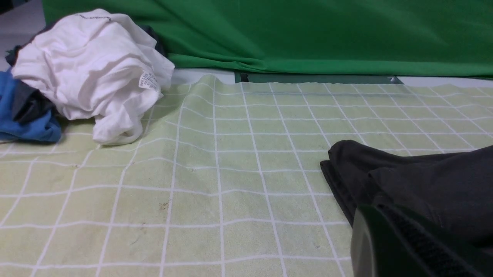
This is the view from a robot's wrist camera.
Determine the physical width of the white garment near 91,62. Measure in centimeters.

Around 16.9 cm.

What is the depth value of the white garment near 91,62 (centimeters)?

Around 42.7 cm.

